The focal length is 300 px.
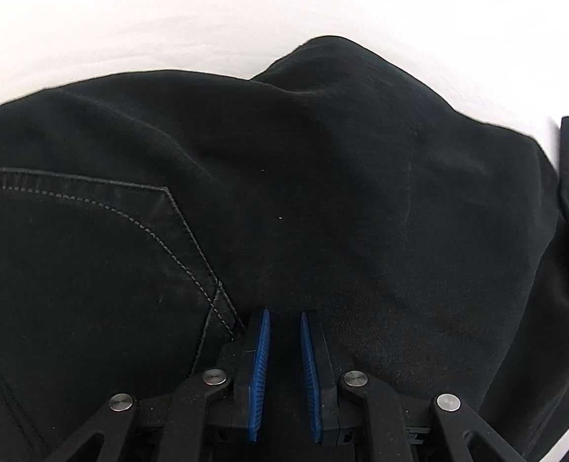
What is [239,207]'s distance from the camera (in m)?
0.150

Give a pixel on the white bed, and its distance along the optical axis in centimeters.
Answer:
[143, 14], 18.6 centimeters

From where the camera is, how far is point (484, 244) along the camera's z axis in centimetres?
18.0

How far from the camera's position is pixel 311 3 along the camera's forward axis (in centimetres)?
23.8

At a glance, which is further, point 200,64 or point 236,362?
point 200,64

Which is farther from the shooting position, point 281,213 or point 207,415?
point 281,213

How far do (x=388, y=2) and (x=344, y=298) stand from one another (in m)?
0.351

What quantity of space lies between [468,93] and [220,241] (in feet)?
1.008

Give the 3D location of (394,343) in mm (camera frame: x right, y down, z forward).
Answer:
(58, 59, 148)

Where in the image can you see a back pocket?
[60,280]

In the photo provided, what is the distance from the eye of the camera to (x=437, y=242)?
0.566 feet

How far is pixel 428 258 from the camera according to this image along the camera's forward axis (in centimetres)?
16.8

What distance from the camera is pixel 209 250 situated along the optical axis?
14.6cm

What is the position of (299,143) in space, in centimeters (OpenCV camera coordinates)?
(0.7, -4.5, 15.2)

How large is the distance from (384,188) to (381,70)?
87mm

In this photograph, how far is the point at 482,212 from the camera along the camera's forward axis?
188mm

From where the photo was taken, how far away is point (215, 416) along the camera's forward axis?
0.068 m

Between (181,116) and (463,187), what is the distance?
18.6 centimetres

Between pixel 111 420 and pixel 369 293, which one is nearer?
pixel 111 420
